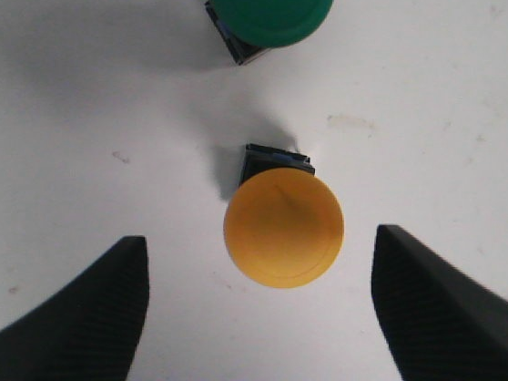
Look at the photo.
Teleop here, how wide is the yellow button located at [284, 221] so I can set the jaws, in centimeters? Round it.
4 cm
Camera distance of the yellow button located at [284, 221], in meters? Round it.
0.14 m
